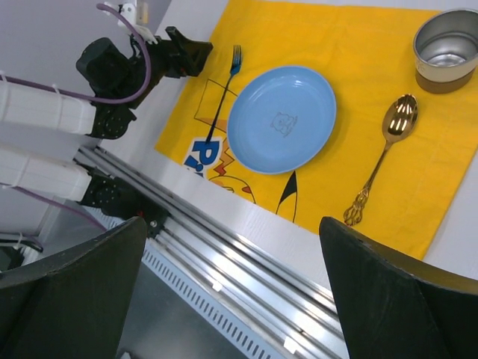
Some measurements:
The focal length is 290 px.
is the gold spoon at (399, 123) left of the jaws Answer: No
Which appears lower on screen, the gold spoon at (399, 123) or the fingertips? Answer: The fingertips
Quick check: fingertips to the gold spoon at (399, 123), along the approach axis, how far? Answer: Approx. 10 inches
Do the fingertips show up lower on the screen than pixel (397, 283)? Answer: No
